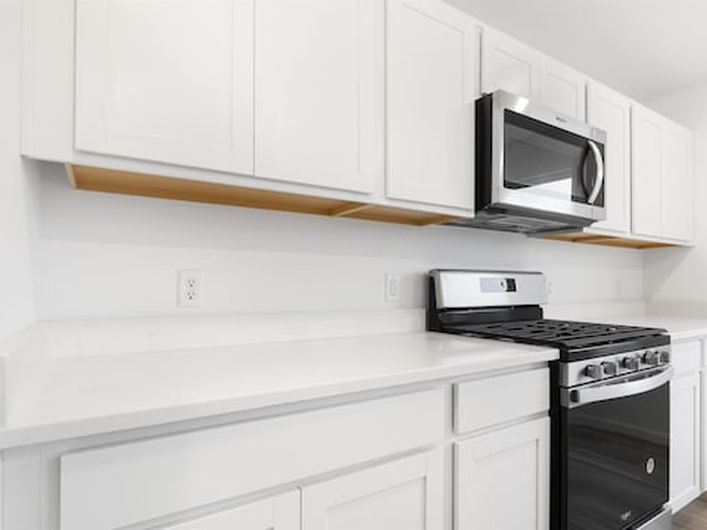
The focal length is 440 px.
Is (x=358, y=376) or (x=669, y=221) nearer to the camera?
(x=358, y=376)

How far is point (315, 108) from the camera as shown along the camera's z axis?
1363 millimetres

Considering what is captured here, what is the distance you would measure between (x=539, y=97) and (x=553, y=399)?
131 cm

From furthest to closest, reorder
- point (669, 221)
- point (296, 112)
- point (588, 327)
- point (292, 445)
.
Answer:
point (669, 221) → point (588, 327) → point (296, 112) → point (292, 445)

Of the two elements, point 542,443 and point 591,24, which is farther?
point 591,24

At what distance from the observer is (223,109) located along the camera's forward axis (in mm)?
1217

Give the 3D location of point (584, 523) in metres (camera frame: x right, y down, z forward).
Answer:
(0.77, 0.86, 1.47)

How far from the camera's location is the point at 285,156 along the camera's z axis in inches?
51.5

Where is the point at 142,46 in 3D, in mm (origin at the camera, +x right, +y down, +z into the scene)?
(-527, -546, 1112)

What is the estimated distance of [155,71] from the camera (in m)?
1.13

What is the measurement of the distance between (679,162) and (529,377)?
236 cm

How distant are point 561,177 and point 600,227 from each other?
568 millimetres

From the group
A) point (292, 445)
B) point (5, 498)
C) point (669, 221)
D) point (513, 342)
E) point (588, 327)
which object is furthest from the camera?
point (669, 221)

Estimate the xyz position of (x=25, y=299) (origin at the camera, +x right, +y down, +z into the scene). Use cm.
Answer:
(-79, 8, 108)

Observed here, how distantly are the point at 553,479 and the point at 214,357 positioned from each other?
1159mm

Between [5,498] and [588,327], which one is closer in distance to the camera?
[5,498]

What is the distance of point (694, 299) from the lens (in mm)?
2930

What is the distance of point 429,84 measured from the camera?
160cm

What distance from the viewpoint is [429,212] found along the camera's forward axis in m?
1.65

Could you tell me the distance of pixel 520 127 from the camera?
175 cm

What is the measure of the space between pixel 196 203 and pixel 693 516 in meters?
2.73

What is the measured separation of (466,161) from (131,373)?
1.33 metres

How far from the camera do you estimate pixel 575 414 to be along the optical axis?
145 centimetres
